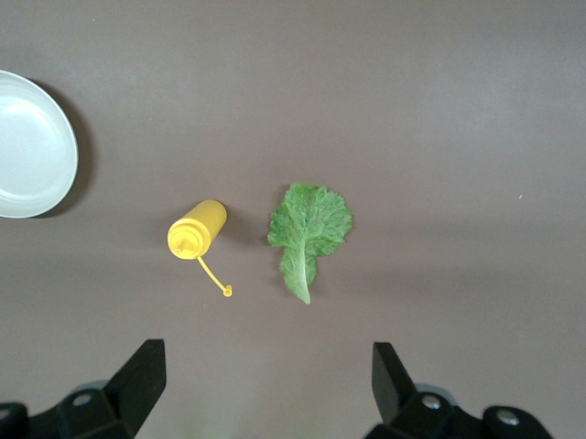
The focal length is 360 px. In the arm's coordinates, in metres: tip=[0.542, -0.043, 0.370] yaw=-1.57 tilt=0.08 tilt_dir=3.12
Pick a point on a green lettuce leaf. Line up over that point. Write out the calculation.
Green lettuce leaf: at (309, 223)
Where the gripper would land: (286, 212)
Offset right in the picture ≈ 0.034 m
Offset up in the picture ≈ -0.015 m
Picture right, in the arm's axes = (cos(yaw), sin(yaw)) = (cos(-1.57), sin(-1.57)) = (0.001, -1.000)
Picture up, in the arm's axes = (-sin(yaw), cos(yaw)) = (1.000, 0.001)
Move = offset right × picture right + offset up × picture up = 0.034 × (0.001, -1.000) + (-0.015) × (1.000, 0.001) = (-0.015, -0.034) m
Target = tip + move = (0.542, -0.043) + (-0.015, -0.034) = (0.527, -0.077) m
Length of the move = √((-0.015)² + (-0.034)²) = 0.037 m
Lined up to begin with (within 0.02 m)? 0.037 ≥ 0.02, so no
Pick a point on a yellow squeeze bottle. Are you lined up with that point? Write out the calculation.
Yellow squeeze bottle: at (192, 233)
Where the gripper would land: (286, 212)
Offset right in the picture ≈ -0.099 m
Offset up in the picture ≈ 0.002 m
Picture right, in the arm's axes = (cos(yaw), sin(yaw)) = (cos(-1.57), sin(-1.57)) = (0.001, -1.000)
Picture up, in the arm's axes = (-sin(yaw), cos(yaw)) = (1.000, 0.001)
Move = offset right × picture right + offset up × picture up = -0.099 × (0.001, -1.000) + 0.002 × (1.000, 0.001) = (0.002, 0.099) m
Target = tip + move = (0.542, -0.043) + (0.002, 0.099) = (0.544, 0.056) m
Length of the move = √(0.002² + 0.099²) = 0.099 m
Lined up (within 0.02 m)? 0.099 ≥ 0.02, so no
